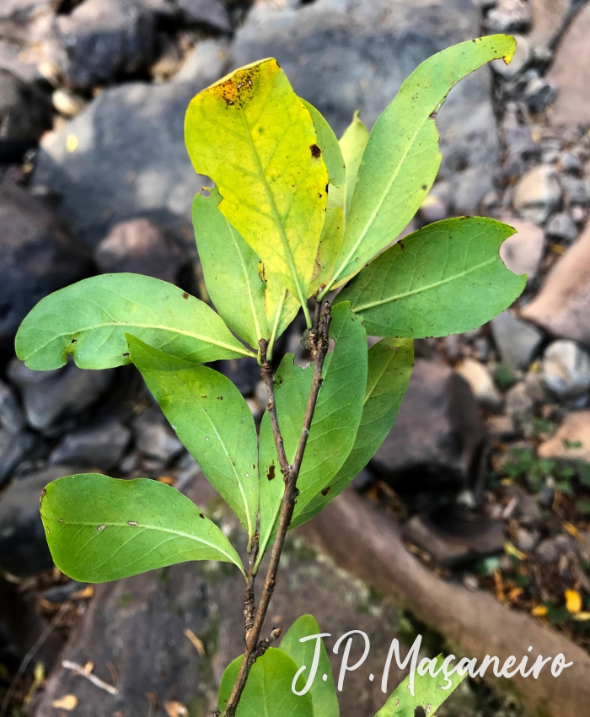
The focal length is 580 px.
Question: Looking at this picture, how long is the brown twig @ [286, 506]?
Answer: Approximately 135mm

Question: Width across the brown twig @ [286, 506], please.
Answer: Approximately 3mm

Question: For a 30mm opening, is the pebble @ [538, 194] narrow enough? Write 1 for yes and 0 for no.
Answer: 0

